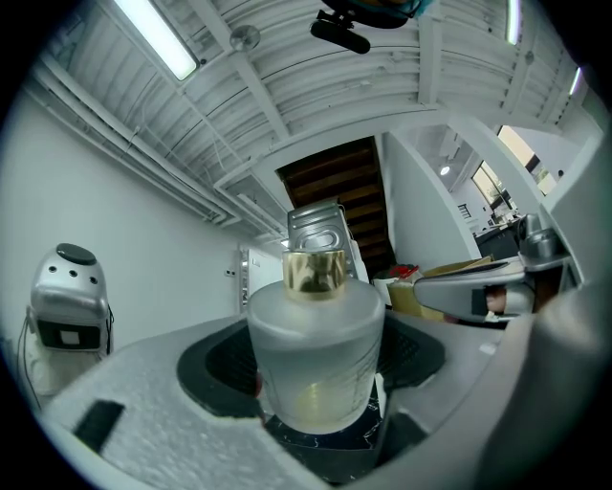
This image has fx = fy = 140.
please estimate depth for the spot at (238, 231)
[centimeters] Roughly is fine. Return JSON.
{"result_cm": 258}
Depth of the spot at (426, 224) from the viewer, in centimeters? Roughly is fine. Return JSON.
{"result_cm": 118}
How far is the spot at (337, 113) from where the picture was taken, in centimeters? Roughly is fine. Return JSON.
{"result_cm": 120}
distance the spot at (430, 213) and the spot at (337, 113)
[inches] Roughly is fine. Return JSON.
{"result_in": 54}
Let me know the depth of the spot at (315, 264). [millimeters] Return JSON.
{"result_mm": 73}
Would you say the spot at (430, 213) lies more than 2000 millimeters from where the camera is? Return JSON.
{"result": false}
